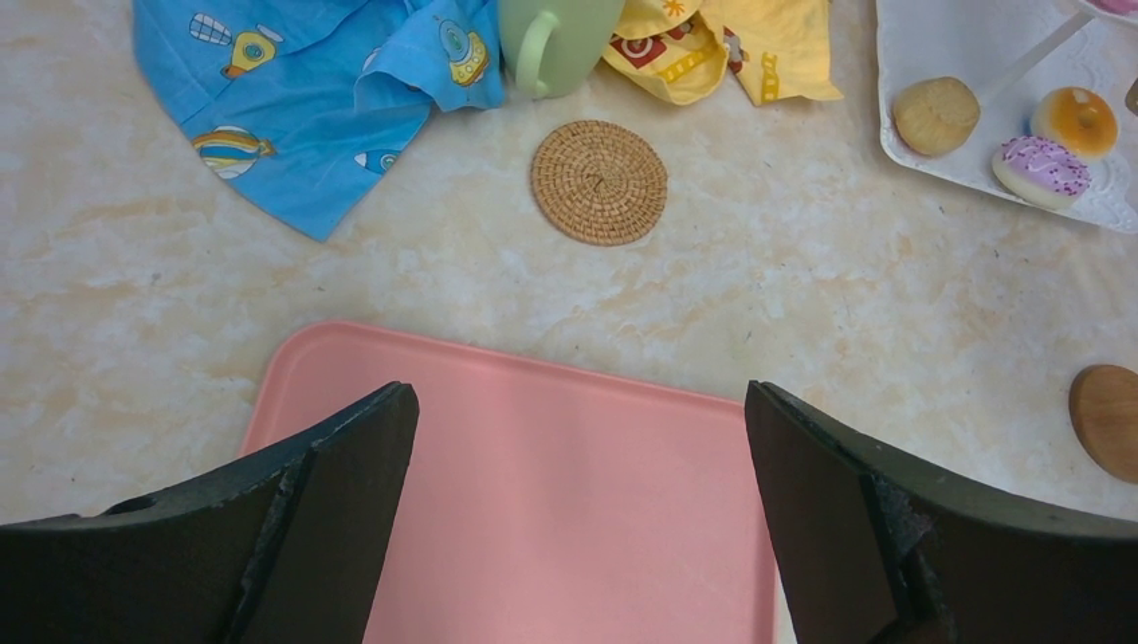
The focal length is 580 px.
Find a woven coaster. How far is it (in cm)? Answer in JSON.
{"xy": [599, 175], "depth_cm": 40.7}
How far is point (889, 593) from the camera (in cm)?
8.0
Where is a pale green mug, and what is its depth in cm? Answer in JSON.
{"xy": [554, 30], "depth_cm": 34.7}
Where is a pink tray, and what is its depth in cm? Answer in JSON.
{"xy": [579, 537], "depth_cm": 33.1}
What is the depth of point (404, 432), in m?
0.14
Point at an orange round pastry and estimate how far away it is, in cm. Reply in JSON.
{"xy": [1072, 120], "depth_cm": 48.6}
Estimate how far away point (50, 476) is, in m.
0.29
